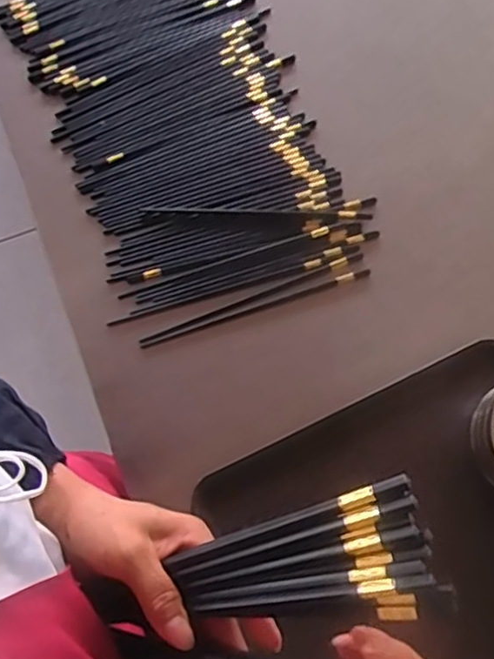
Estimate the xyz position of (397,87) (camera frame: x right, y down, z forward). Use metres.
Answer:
(0.185, -0.297, 0.778)

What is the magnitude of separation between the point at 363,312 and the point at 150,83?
383 millimetres

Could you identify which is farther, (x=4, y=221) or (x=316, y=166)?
(x=4, y=221)

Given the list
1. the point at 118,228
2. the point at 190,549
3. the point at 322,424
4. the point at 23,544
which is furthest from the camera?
the point at 118,228

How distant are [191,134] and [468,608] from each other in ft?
1.976

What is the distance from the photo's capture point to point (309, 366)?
683mm

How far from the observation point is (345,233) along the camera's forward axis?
72.4 centimetres

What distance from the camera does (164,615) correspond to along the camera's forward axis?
373mm

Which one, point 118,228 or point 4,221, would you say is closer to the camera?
point 118,228

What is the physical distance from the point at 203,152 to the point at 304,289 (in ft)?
0.684

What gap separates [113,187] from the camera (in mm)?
746

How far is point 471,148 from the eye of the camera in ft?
2.466

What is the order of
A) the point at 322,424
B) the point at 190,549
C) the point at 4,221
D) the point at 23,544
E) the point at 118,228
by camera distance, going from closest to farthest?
the point at 23,544, the point at 190,549, the point at 322,424, the point at 118,228, the point at 4,221

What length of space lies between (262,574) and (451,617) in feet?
1.245

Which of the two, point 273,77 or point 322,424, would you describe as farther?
point 273,77

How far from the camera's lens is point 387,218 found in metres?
0.734

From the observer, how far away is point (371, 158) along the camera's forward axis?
751 millimetres

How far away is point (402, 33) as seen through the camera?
2.659 feet

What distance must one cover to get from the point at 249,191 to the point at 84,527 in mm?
462

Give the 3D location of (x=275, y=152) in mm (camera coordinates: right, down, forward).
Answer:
(34, -210, 754)

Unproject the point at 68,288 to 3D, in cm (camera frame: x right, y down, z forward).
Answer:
(-20.2, -4.6, 71.7)

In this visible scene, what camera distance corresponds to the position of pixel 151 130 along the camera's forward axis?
765 mm

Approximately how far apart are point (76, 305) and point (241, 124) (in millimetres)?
292
